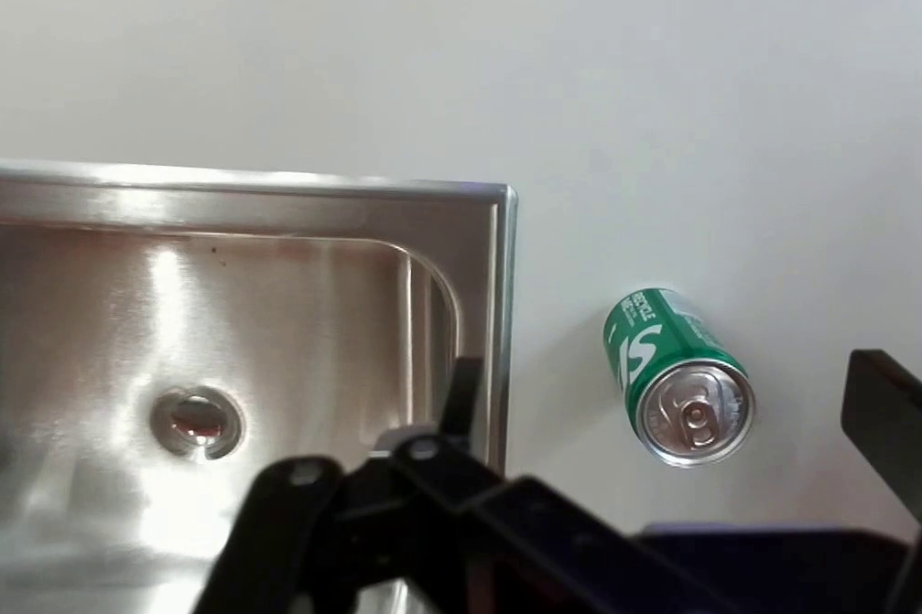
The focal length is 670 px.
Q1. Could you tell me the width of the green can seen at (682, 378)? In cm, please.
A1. 5.4

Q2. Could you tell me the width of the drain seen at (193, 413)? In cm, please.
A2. 6.2

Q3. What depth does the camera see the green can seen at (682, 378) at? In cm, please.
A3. 31.0

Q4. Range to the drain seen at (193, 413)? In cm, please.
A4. 44.0

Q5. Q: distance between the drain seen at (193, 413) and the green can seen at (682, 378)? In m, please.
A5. 0.322

